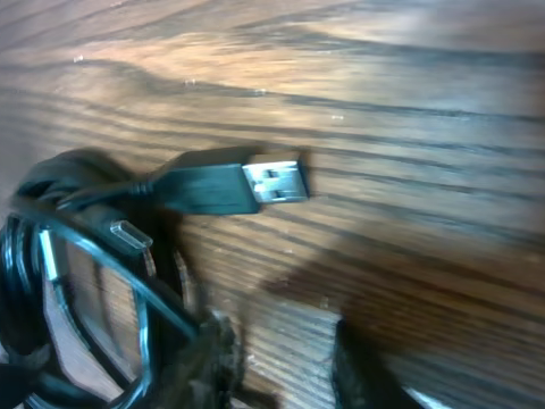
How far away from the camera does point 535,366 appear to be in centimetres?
7.1

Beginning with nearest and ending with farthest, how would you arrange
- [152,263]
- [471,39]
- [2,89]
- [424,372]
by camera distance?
[471,39]
[424,372]
[152,263]
[2,89]

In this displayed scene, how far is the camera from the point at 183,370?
0.068 m

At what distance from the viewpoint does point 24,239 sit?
0.547ft

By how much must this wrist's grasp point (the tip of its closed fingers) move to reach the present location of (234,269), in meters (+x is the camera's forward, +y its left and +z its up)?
(0.018, 0.015, 0.015)

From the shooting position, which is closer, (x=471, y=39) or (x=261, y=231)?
(x=471, y=39)

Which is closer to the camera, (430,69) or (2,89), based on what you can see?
(430,69)

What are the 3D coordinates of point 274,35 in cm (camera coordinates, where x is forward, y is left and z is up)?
(8.5, 0.0, 3.9)

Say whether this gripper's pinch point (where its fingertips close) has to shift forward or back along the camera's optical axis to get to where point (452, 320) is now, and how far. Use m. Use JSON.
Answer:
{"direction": "back", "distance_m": 0.017}

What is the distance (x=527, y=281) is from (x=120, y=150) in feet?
0.406

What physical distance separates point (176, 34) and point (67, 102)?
0.214 ft

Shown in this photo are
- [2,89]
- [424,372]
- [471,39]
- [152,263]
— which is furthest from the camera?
[2,89]

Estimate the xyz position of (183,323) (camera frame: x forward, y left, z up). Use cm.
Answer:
(10.7, 2.6, -3.4)

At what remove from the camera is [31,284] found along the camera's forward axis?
0.574 ft

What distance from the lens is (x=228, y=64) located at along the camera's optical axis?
0.094m

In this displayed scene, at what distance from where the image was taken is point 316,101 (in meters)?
0.083

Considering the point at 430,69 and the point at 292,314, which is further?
the point at 292,314

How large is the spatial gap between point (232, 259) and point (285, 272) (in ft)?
0.063

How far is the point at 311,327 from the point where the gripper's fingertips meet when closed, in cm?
1.0

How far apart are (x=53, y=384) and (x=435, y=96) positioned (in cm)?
18.5

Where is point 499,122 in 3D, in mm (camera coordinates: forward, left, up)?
(64, -41, 15)

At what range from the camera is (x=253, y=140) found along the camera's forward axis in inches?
3.79

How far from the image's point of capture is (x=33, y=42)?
0.475 feet

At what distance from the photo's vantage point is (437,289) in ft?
0.256

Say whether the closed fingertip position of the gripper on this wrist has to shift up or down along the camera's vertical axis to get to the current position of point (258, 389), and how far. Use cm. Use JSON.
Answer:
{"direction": "down", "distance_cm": 2.6}

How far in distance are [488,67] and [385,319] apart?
0.059 m

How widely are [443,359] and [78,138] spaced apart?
14.3 cm
